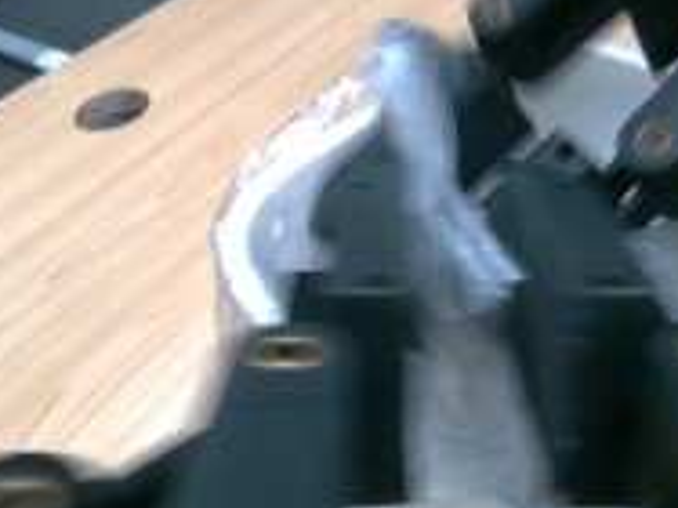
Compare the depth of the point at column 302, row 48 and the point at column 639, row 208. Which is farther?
the point at column 302, row 48
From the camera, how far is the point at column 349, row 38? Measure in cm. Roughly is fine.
55 cm
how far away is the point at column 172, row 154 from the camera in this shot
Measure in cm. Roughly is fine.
48 cm
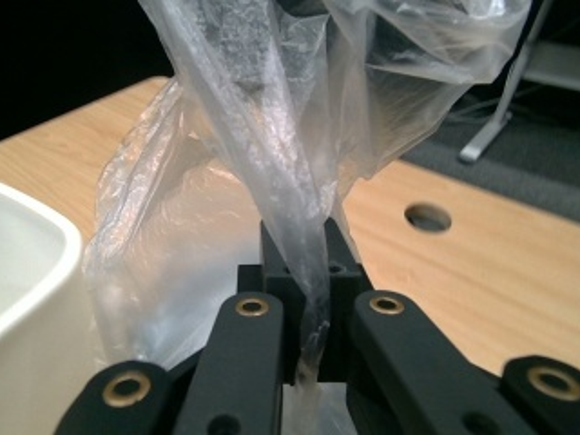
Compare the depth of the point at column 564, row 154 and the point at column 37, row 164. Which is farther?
the point at column 564, row 154
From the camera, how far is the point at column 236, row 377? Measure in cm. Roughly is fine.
5 cm
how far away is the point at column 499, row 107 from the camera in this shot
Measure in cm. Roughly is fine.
184 cm
